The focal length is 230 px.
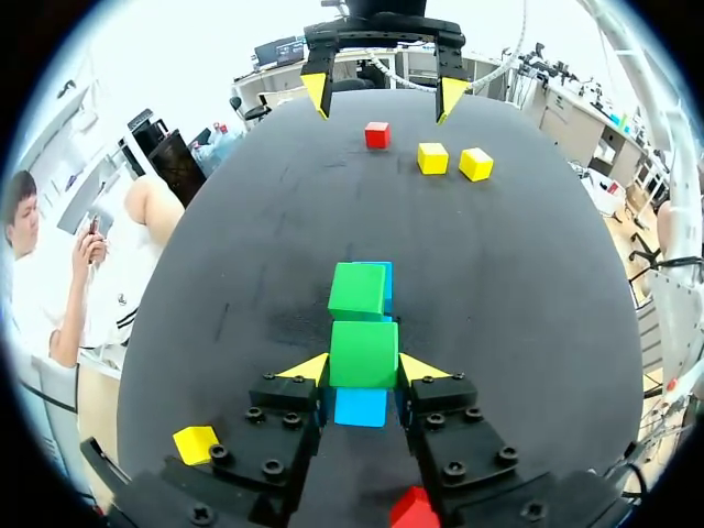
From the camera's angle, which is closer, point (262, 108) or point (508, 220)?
point (508, 220)

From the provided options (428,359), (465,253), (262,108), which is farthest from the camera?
(262,108)

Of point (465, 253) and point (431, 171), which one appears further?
point (431, 171)

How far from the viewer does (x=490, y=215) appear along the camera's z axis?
0.739ft

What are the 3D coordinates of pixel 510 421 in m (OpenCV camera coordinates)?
(0.114, 0.117, 0.122)

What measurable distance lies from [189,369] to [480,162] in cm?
39.1

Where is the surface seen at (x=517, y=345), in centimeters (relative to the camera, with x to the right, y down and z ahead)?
(12.8, 6.3, 15.3)

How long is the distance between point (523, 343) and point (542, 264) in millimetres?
92

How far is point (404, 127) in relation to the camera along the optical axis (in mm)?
343

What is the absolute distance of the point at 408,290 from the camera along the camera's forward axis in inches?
7.50

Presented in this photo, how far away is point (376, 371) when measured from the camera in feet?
0.309

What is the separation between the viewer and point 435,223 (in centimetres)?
22.5

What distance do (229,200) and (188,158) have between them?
65.72 inches

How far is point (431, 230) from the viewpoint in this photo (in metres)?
0.221

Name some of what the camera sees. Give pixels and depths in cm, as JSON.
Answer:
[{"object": "green cube", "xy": [363, 352], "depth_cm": 9.9}]

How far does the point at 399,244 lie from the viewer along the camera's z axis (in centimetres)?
21.6

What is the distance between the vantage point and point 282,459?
0.042 metres

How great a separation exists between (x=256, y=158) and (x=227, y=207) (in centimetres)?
12.2
